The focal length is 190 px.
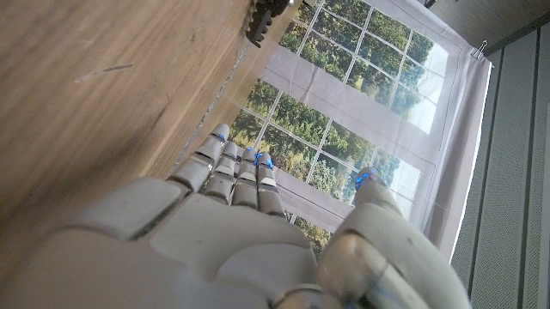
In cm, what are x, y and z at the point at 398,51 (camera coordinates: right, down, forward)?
(48.9, -41.6, 78.5)

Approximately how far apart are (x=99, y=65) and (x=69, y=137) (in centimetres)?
4.2

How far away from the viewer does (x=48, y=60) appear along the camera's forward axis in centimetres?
8.4

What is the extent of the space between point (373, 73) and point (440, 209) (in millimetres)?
526

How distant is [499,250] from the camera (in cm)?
104.2

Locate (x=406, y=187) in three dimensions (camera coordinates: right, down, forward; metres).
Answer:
(0.462, 0.088, 0.696)

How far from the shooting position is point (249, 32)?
0.945ft

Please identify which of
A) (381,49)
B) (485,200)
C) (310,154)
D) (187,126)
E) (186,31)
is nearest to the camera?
(186,31)

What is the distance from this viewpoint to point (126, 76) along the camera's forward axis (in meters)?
0.127

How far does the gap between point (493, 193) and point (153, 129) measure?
5.766ft

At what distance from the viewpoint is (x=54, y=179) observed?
0.378 feet

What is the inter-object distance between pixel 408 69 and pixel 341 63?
299 mm

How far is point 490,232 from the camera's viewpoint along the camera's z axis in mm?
1108

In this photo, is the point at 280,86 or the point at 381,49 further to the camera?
the point at 381,49

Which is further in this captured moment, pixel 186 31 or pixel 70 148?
pixel 186 31

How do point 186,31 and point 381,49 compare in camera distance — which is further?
point 381,49

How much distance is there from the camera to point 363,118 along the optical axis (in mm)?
701

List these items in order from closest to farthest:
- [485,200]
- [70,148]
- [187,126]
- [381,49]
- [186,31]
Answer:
1. [70,148]
2. [186,31]
3. [187,126]
4. [381,49]
5. [485,200]

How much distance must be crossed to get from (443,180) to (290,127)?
2.014 ft

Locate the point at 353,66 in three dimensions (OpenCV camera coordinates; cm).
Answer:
(28.5, -33.2, 72.8)

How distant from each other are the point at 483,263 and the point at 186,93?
162.2 cm

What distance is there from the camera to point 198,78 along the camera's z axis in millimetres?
226

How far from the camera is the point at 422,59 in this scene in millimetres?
804
